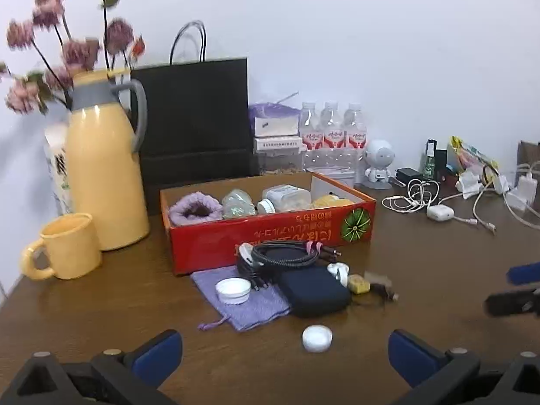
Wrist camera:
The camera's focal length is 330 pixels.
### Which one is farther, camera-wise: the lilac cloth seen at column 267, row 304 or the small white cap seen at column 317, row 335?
The lilac cloth, it's more distant.

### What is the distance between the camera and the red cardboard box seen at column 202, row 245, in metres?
The red cardboard box seen at column 202, row 245 sits about 0.422m away.

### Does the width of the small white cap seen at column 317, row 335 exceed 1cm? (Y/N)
Y

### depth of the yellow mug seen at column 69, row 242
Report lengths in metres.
Somewhere near 0.401m.

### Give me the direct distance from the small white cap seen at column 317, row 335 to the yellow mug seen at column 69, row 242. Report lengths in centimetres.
Around 37.4cm.

